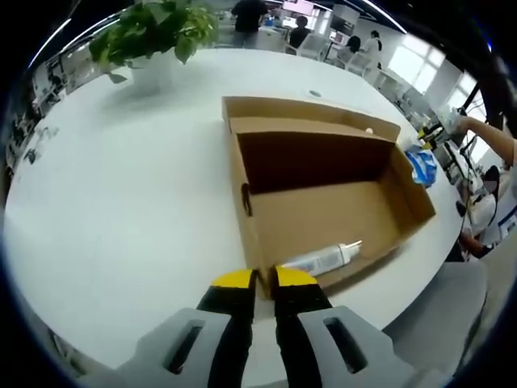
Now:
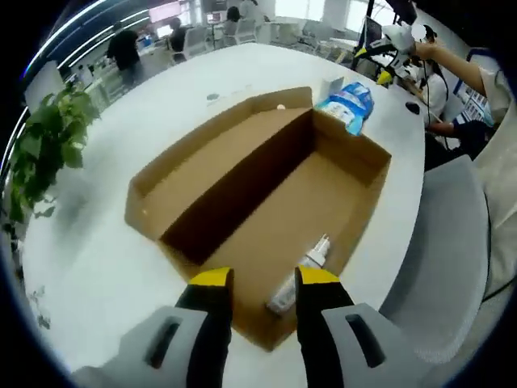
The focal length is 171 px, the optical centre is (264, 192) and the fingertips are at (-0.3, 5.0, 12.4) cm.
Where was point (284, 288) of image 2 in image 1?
[305, 261]
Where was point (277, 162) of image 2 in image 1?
[349, 164]
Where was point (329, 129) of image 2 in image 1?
[399, 165]
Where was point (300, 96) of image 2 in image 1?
[388, 130]
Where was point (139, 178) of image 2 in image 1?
[230, 99]
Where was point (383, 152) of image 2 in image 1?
[430, 207]
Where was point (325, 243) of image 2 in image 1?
[355, 248]
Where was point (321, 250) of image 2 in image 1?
[350, 252]
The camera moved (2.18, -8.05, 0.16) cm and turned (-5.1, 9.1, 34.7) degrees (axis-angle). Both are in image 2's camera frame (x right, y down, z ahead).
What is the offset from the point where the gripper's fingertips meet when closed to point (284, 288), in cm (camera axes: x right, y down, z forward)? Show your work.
In image 1: (305, 261)
Lens distortion: too large to triangulate
Depth by eye ≈ 17.8 cm
Right of the camera ≈ 2.3 cm
Down from the camera ≈ 11.2 cm
From the fingertips = (right, down, depth) - fingertips = (2.3, 11.2, 17.8) - (-0.3, 5.0, 12.4) = (2.6, 6.2, 5.4) cm
Between the fingers? no
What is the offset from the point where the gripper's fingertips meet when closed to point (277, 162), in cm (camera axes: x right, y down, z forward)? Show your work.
In image 1: (349, 164)
Lens distortion: too large to triangulate
Depth by eye ≈ 26.0 cm
Right of the camera ≈ 1.9 cm
Down from the camera ≈ -4.7 cm
From the fingertips = (right, down, depth) - fingertips = (1.9, -4.7, 26.0) - (-0.3, 5.0, 12.4) = (2.2, -9.7, 13.6) cm
Between the fingers? no
